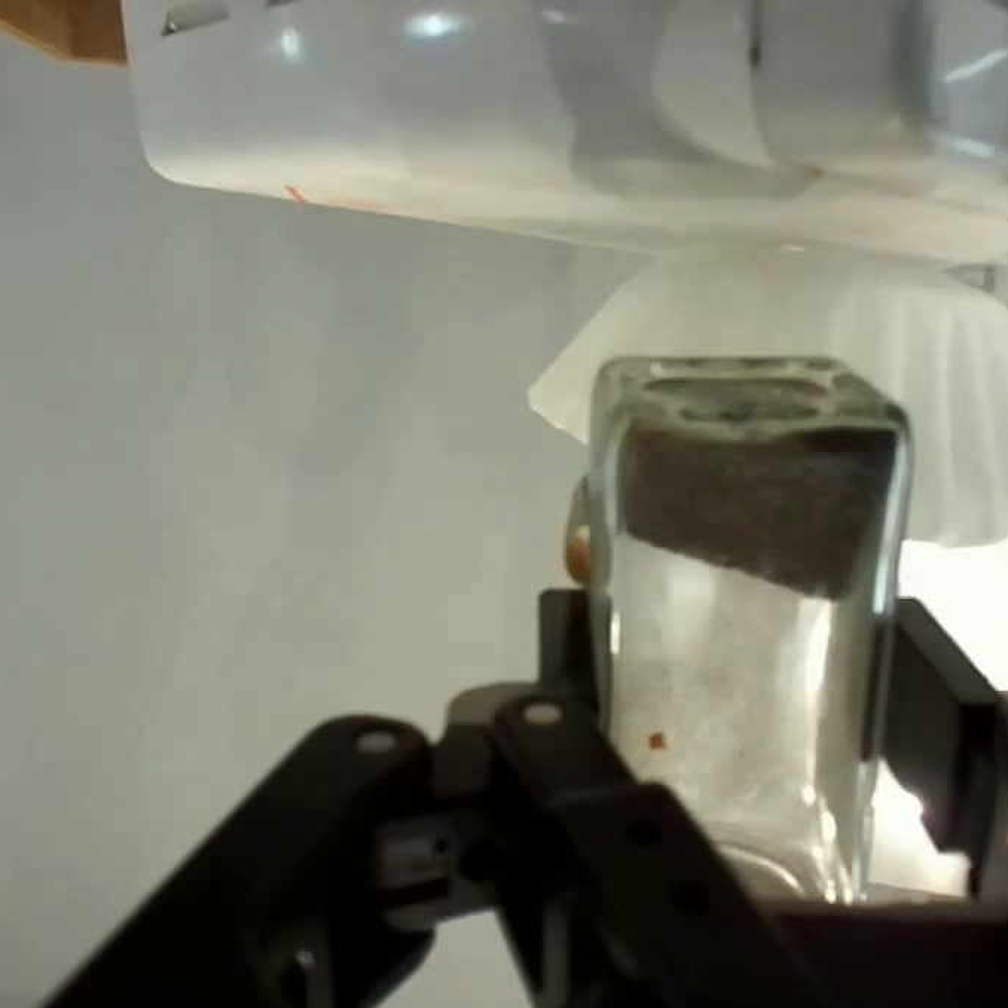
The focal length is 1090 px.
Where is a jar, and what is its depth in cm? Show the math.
Position in the image: (757, 623)
Edges: (589, 603), (885, 634)
Span in pixels = √((885 - 589)² + (634 - 603)²) = 298 px
Real span ≈ 4.0 cm
Depth = focal length × real span / span in pixels = 1090 × 4.0 / 298 = 14.6 cm
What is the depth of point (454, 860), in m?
0.119
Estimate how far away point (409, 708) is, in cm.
197.7
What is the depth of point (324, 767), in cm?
11.3
